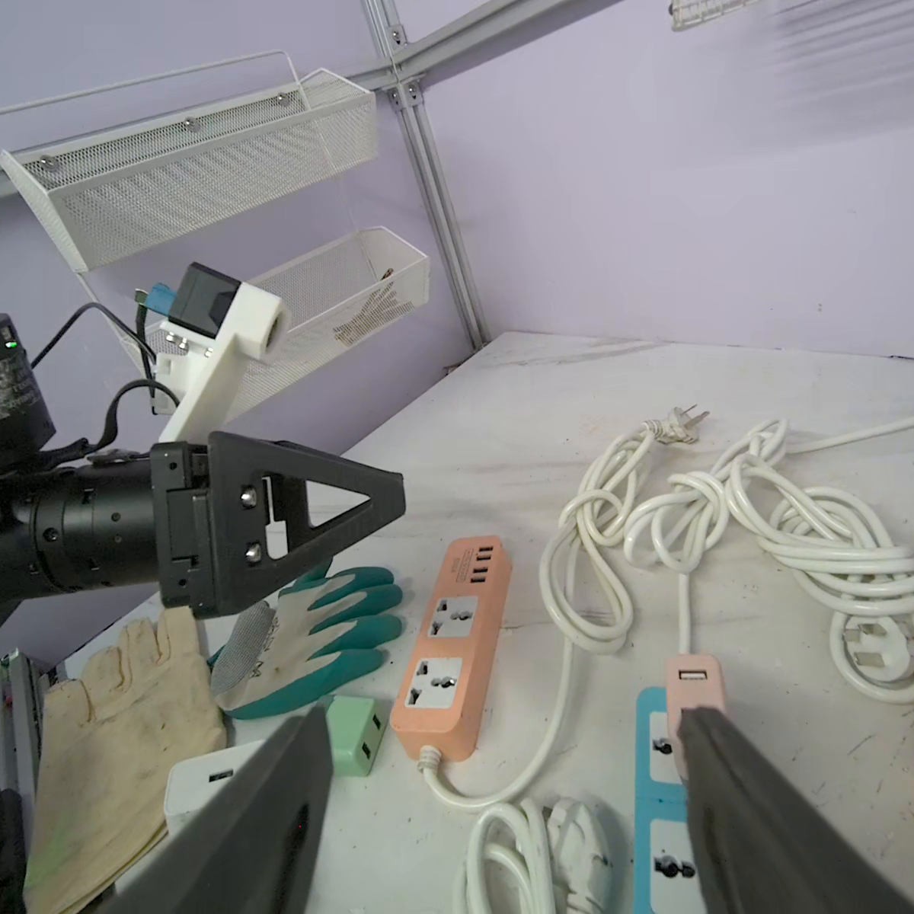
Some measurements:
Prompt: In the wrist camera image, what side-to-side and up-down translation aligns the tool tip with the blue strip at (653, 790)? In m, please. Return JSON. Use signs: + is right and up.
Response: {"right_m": 0.075, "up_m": -0.166}

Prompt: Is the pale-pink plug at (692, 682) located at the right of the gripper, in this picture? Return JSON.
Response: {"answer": true}

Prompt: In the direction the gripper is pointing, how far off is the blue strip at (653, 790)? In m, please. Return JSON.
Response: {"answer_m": 0.094}

